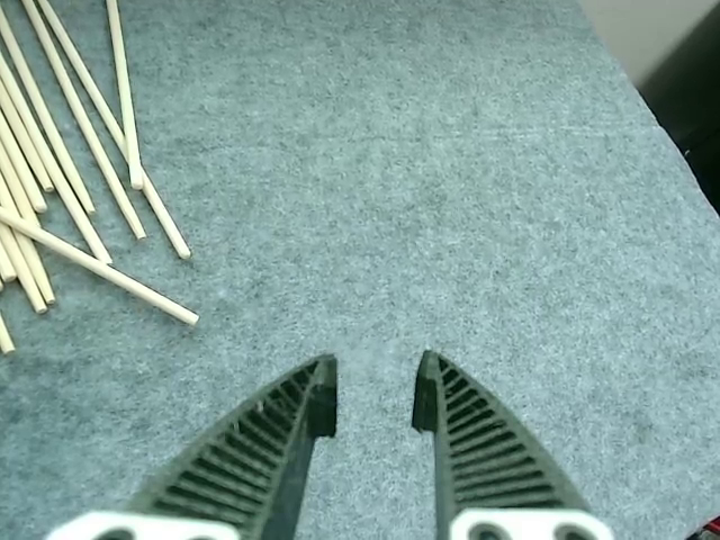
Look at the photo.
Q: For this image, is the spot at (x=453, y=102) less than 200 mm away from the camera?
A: No.
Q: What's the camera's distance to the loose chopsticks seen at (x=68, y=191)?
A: 267 mm.
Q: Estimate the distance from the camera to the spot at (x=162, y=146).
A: 300 mm.
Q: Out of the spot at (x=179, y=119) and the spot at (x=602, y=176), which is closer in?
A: The spot at (x=179, y=119).
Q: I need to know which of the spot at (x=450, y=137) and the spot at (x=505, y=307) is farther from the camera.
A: The spot at (x=450, y=137).
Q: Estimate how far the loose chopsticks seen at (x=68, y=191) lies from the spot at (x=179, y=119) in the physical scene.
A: 80 mm.
